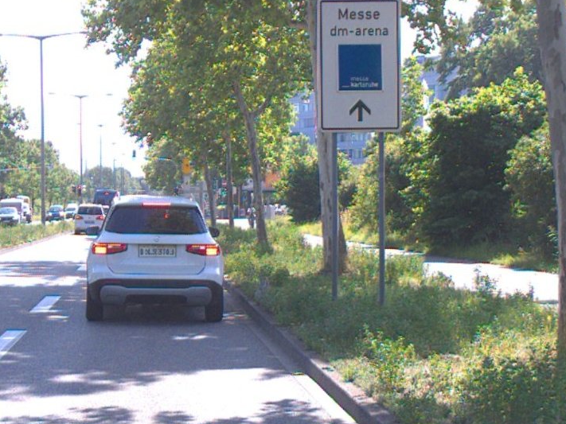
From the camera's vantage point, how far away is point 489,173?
138ft

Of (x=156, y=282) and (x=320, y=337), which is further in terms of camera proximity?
(x=156, y=282)

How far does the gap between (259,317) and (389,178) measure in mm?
34562

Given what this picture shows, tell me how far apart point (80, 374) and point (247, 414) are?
9.09 feet

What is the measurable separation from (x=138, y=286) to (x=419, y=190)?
1106 inches

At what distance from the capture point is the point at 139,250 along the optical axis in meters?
15.9

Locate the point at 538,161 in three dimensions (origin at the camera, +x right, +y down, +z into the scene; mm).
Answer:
(6620, -1247, 34279)

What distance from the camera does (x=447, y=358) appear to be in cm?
1165

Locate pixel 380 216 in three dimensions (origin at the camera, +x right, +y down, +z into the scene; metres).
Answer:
(3.90, 0.18, 52.36)

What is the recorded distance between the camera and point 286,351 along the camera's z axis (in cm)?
1367

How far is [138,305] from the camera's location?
634 inches

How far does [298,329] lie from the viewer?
45.5 feet

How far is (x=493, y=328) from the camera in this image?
13193 millimetres

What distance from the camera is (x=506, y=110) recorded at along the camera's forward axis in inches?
1587

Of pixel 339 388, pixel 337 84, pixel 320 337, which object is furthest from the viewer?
pixel 337 84

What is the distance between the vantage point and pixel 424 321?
13681 mm

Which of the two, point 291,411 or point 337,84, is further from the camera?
point 337,84

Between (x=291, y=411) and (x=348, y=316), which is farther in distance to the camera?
(x=348, y=316)

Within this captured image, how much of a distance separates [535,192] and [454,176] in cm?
672

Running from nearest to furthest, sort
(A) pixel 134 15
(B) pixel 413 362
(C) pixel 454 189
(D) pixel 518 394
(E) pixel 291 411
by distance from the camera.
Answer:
(D) pixel 518 394 → (E) pixel 291 411 → (B) pixel 413 362 → (A) pixel 134 15 → (C) pixel 454 189

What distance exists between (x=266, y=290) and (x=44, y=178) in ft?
165

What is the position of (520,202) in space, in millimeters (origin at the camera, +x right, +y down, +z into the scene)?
(6298, -254, 35120)

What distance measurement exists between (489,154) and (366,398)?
106 feet
